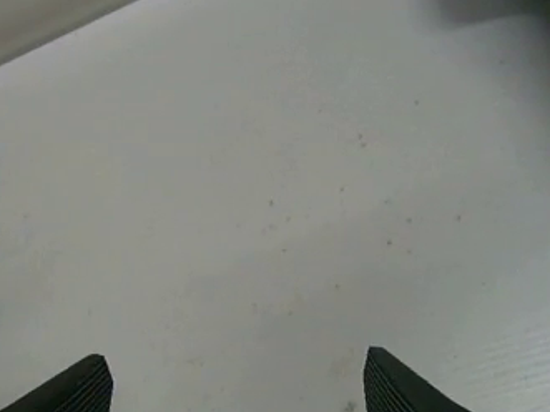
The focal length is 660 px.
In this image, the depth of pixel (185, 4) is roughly 61 centimetres.
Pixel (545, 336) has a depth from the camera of 36 centimetres.
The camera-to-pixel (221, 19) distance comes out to 58 centimetres.
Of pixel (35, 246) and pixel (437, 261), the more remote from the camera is pixel (35, 246).
